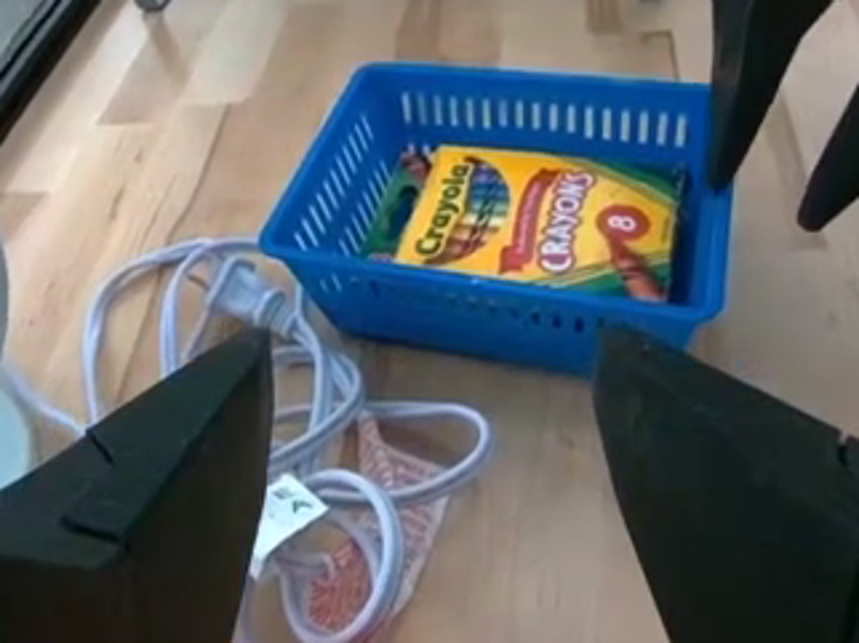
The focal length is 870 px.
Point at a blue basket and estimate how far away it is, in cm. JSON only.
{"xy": [414, 105], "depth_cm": 36.7}
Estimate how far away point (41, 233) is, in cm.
41.9
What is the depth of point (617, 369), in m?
0.10
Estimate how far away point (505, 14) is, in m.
0.49
